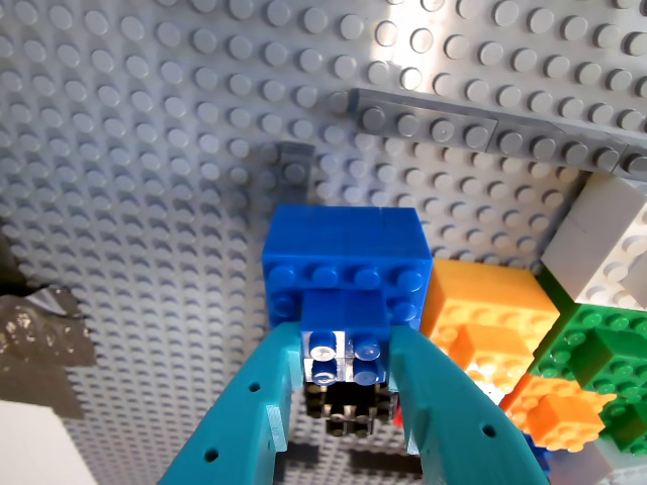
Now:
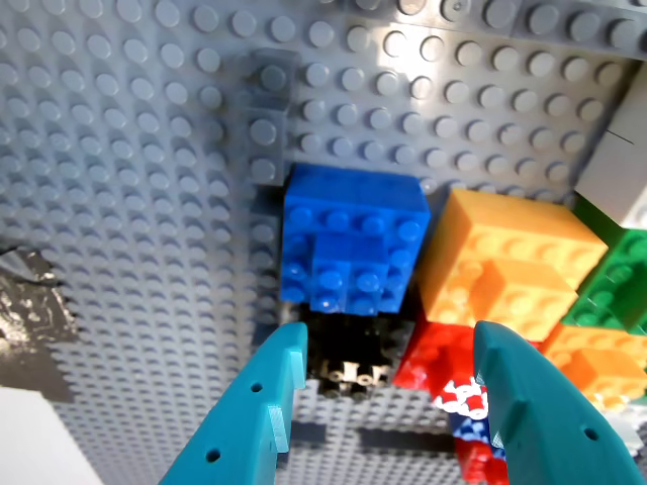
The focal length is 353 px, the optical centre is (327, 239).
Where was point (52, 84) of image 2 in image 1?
[100, 158]
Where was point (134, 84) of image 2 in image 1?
[174, 162]
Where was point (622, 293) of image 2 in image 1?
[577, 353]
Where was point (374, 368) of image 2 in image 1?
[370, 408]
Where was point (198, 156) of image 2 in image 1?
[223, 219]
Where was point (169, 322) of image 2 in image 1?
[181, 352]
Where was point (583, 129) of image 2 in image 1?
[548, 213]
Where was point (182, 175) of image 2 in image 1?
[208, 233]
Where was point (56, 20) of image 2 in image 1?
[109, 109]
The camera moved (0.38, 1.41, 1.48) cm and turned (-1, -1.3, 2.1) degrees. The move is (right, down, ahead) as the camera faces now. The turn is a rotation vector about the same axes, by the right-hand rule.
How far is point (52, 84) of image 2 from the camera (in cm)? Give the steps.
Same point in image 1: (100, 158)
Lens distortion: small
Corrected for the turn = (100, 158) rotated by (1, 1.3, -2.1) degrees = (107, 161)
Disparity in y = 161 - 84 = 77 px
Pixels from centre = 161 - 239 = -78 px
Depth = (focal length * move down - pixels from centre * move ahead) / disparity = (353 * 1.41 - (-78) * 1.48) / 77 = (497.73 - (-115.44)) / 77 = 613.17 / 77 = 8.0 cm
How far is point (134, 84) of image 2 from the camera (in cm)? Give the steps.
Same point in image 1: (174, 162)
Lens distortion: small
Corrected for the turn = (174, 162) rotated by (1, 1.3, -2.1) degrees = (180, 162)
Disparity in y = 162 - 84 = 78 px
Pixels from centre = 162 - 239 = -77 px
Depth = (focal length * move down - pixels from centre * move ahead) / disparity = (353 * 1.41 - (-77) * 1.48) / 78 = (497.73 - (-113.96)) / 78 = 611.69 / 78 = 7.8 cm
